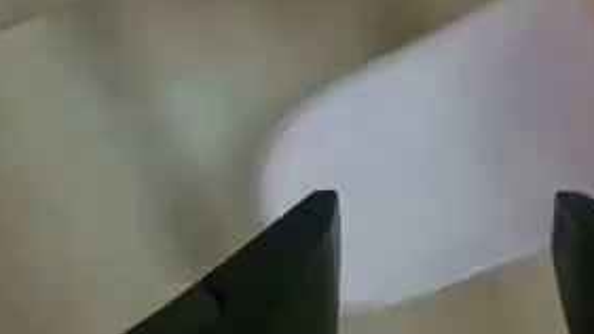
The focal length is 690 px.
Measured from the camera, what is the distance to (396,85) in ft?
0.822

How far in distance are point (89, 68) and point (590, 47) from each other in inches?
7.23

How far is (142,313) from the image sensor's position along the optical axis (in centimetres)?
25.9

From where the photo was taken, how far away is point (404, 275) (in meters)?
0.256

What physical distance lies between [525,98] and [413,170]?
50 mm

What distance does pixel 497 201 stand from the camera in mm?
253

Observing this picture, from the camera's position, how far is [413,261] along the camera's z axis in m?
0.255

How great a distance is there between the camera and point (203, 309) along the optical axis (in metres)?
0.070

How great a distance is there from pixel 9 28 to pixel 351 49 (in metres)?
0.119

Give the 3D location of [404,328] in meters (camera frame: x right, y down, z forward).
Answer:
(0.041, 0.059, 0.258)

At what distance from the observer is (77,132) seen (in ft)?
0.834

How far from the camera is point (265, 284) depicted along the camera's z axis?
2.93 inches

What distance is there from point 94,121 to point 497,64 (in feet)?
0.482

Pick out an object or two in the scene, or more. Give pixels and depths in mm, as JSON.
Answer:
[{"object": "outer pink slide", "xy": [573, 127], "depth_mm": 250}]

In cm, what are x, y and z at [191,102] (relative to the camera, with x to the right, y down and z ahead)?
(-3.7, -2.3, 25.3)
